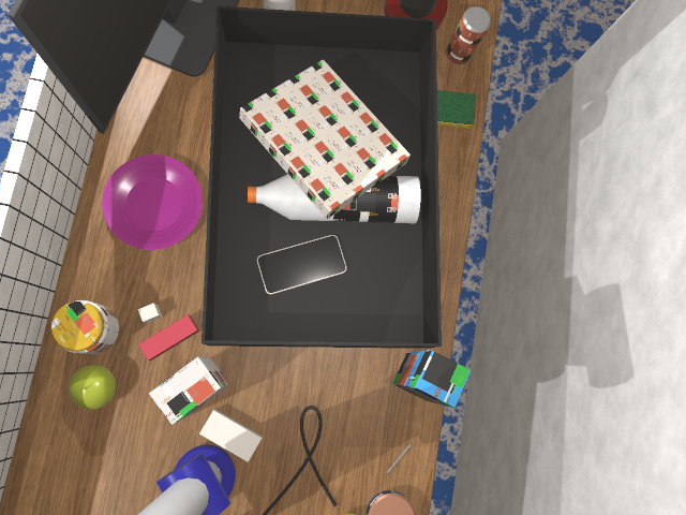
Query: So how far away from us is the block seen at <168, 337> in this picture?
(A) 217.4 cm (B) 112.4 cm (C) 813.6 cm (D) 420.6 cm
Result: B
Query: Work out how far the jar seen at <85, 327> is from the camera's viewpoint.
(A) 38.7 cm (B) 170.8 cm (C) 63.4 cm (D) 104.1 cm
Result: D
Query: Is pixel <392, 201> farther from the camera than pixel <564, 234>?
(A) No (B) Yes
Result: A
